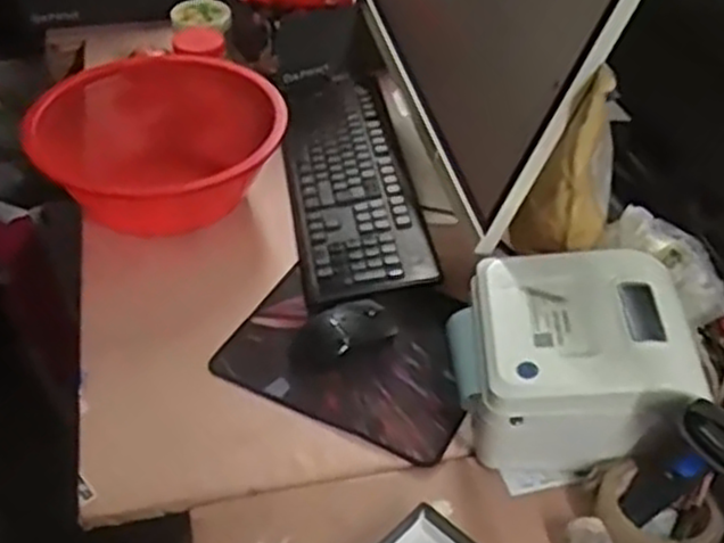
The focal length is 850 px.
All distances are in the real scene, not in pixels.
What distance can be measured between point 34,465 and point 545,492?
3.484ft

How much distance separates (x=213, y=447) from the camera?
0.794 m

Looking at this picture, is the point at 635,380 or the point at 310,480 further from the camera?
the point at 310,480

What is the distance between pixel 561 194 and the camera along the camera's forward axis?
832mm

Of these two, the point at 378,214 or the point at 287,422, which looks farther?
the point at 378,214

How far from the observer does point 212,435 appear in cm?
80.5

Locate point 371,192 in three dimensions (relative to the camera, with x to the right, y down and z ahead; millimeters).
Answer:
(12, -97, 1045)

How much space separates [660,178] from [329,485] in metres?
0.543

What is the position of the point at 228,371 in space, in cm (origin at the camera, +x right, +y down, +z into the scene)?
(-13.6, 10.2, 86.2)

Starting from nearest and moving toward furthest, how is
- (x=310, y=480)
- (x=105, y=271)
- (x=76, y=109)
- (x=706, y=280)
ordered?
(x=310, y=480)
(x=706, y=280)
(x=105, y=271)
(x=76, y=109)

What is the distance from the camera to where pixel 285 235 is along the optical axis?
1.011 metres

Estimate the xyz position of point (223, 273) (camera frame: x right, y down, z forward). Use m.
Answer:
(-0.161, 0.003, 0.987)

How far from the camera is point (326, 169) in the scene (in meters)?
1.098

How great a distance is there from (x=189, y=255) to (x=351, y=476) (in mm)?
363

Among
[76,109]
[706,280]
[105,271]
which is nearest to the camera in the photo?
[706,280]

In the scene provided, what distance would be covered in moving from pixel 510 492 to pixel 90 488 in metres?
0.376

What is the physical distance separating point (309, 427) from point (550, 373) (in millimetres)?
236

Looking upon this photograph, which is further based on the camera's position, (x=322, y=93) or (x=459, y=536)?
(x=322, y=93)

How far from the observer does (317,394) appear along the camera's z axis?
0.829 m

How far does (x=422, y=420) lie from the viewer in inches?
31.87

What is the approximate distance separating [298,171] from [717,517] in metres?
0.643

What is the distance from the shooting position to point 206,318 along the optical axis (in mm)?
939

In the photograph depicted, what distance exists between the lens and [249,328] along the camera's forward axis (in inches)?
35.77
